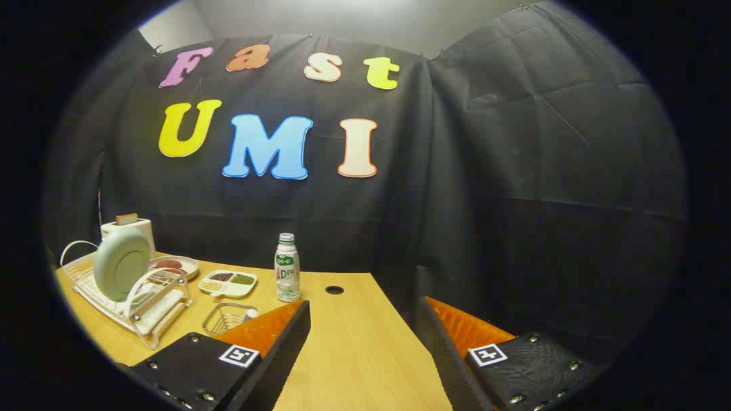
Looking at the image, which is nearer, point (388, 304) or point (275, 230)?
point (388, 304)

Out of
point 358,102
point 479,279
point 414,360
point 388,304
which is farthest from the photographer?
point 358,102

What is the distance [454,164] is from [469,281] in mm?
524

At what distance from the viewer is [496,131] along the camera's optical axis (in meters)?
0.647

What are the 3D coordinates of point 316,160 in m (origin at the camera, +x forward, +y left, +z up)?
(0.871, 0.199, 0.214)

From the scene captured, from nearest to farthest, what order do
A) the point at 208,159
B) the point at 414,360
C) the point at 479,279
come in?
1. the point at 414,360
2. the point at 479,279
3. the point at 208,159

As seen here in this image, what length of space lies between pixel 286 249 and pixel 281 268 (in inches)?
2.07

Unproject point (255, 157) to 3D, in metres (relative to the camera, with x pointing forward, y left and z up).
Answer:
(0.785, 0.434, 0.221)

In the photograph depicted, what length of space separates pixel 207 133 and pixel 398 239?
0.992 m

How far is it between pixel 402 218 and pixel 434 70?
976 millimetres

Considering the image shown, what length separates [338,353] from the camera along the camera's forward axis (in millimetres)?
283

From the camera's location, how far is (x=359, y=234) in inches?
35.72

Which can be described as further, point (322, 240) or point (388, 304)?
point (322, 240)

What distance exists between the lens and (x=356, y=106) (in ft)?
3.053

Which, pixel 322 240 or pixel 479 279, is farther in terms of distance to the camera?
pixel 322 240

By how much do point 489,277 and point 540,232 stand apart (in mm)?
240

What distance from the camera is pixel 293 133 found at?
0.839 m

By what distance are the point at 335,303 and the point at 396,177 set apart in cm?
66.1

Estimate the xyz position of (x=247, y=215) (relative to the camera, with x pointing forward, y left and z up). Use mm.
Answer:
(771, 459, -42)

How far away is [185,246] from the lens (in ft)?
2.172

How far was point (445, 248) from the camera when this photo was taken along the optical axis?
30.30 inches

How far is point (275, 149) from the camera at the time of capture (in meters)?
0.813

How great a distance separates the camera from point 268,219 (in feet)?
2.625
